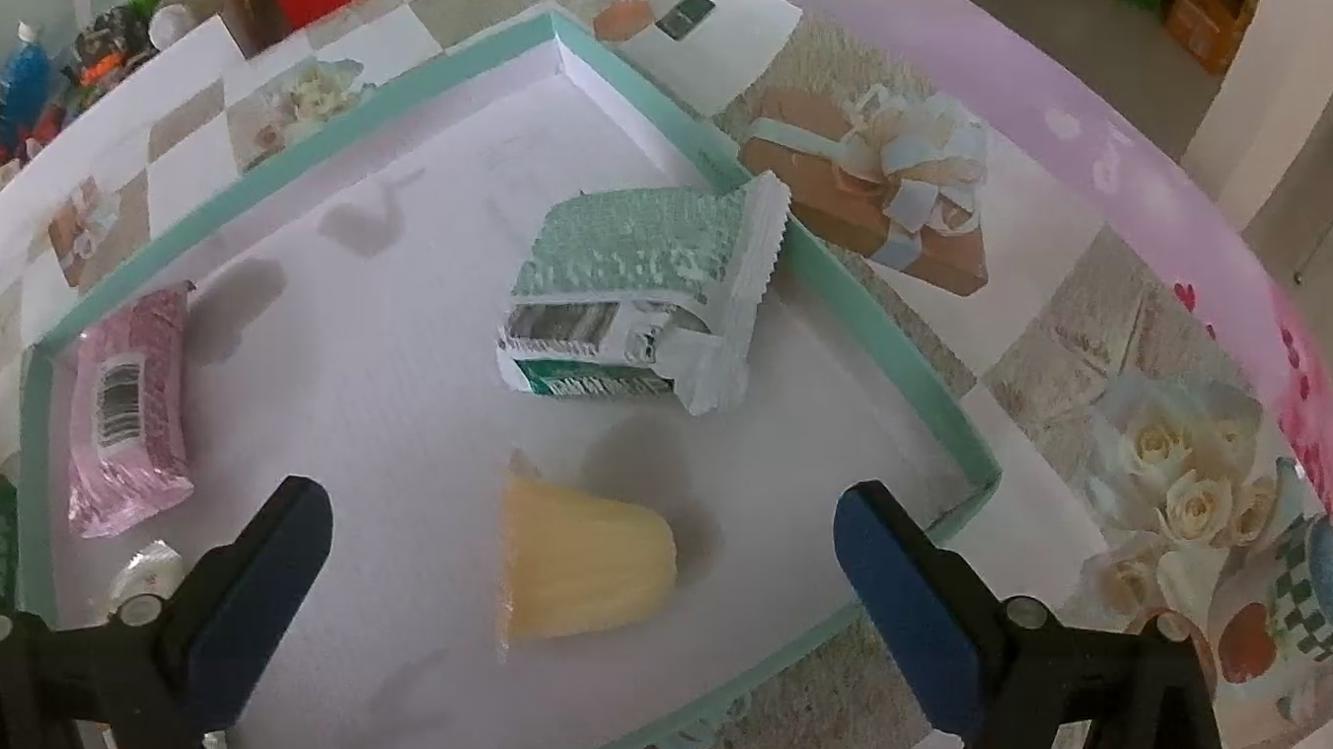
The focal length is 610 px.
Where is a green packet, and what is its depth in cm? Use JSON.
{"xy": [641, 287], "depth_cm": 13.9}
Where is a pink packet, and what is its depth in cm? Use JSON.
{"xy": [125, 429], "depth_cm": 15.2}
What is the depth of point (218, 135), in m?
0.284
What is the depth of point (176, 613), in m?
0.060
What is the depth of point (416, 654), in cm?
13.7
